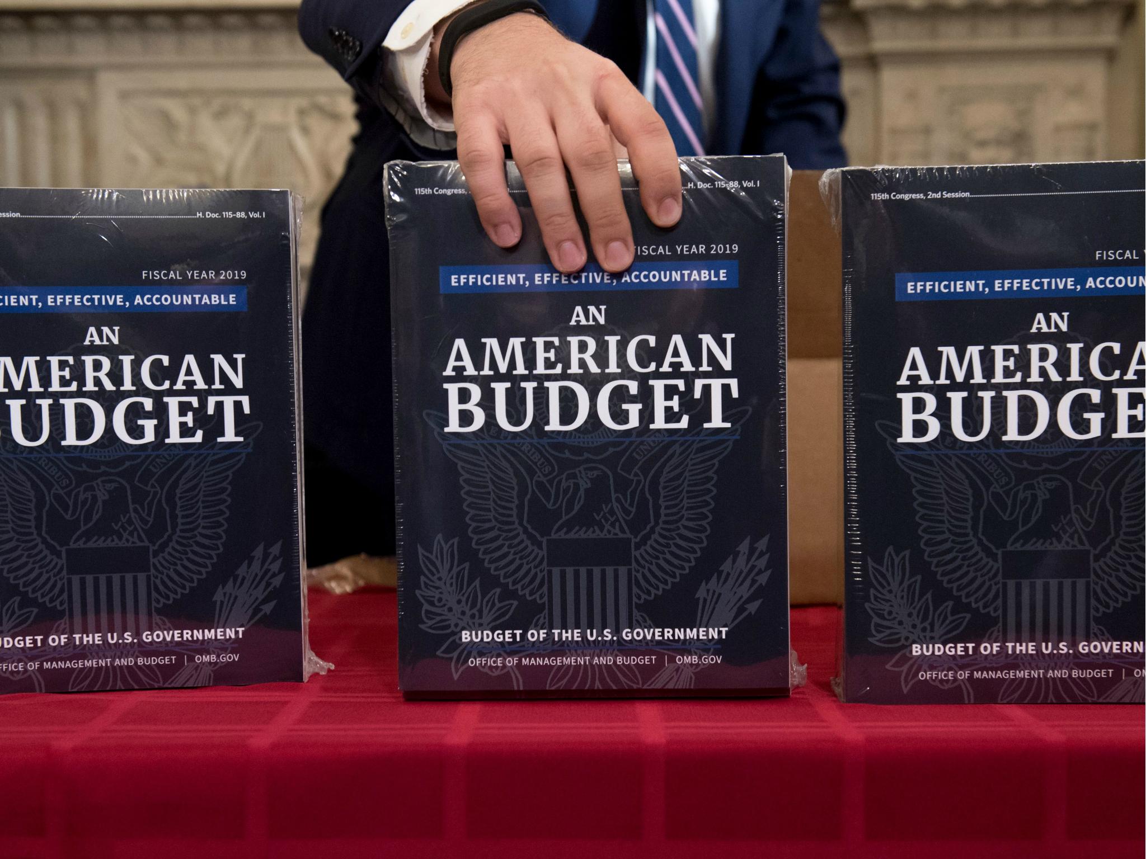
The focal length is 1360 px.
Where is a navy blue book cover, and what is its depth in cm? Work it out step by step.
Position in the image: (592, 444)
Opposite edges: (592, 692), (625, 165)
Apparent size = sqrt((625 - 592)^2 + (692 - 165)^2) = 528 px
True size: about 27.5 cm
Distance from the camera = focal length * true size / apparent size = 1360 * 27.5 / 528 = 70.8 cm
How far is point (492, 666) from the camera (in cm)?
71.5
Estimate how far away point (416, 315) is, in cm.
71.0
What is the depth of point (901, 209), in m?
0.698
